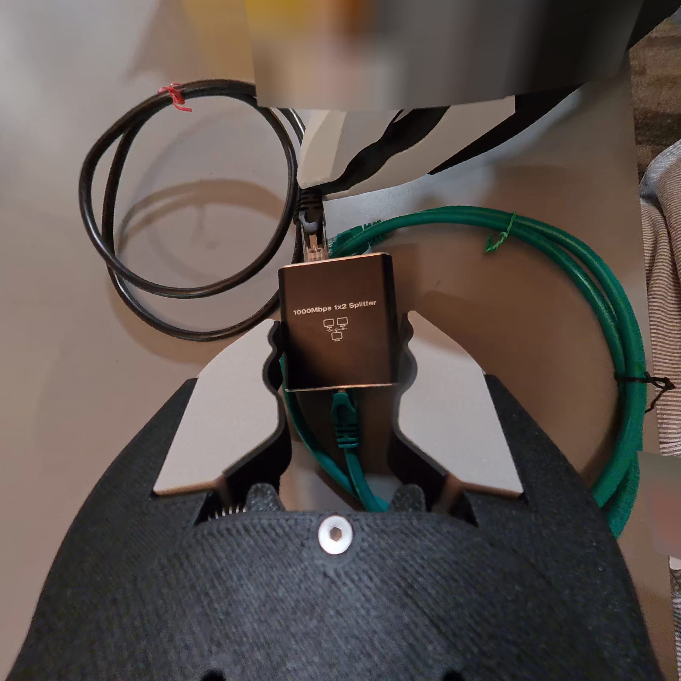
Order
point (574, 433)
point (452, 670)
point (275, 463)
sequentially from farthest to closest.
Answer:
1. point (574, 433)
2. point (275, 463)
3. point (452, 670)

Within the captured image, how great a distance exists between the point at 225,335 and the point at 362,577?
14.4 centimetres

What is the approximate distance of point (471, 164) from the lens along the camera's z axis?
0.177m

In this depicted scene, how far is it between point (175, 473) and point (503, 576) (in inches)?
2.59

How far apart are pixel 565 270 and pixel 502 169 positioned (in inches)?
3.01

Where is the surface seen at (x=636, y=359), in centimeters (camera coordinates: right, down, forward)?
(13.1, 0.8, 12.7)

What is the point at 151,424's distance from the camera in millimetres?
75

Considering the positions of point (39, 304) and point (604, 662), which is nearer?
point (604, 662)

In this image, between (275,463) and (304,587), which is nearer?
(304,587)

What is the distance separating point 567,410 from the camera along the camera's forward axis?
136mm

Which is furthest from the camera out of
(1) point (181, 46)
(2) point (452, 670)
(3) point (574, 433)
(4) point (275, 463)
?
(1) point (181, 46)

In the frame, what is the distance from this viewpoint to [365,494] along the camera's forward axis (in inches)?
5.02

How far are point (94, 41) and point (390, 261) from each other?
1.185ft

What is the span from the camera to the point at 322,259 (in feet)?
0.456

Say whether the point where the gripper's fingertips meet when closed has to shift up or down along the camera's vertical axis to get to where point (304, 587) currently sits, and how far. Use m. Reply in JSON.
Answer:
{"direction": "down", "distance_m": 0.047}

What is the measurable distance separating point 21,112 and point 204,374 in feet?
1.119

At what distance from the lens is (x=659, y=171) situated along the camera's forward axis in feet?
0.835

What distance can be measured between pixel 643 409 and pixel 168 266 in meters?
0.262

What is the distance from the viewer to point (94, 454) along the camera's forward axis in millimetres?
158

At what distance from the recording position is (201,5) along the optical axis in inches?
9.90

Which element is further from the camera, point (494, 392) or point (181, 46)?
point (181, 46)

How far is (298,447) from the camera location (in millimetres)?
147

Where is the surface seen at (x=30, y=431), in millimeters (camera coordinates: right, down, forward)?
(-180, 53, 166)

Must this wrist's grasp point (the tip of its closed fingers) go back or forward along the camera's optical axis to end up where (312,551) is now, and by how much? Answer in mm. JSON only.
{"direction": "back", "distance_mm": 96}

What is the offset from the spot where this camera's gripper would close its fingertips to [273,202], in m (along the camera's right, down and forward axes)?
(-0.043, -0.082, 0.044)

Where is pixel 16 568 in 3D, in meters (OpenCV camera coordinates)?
(-0.167, 0.117, 0.147)

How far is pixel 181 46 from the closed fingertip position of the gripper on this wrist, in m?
0.289
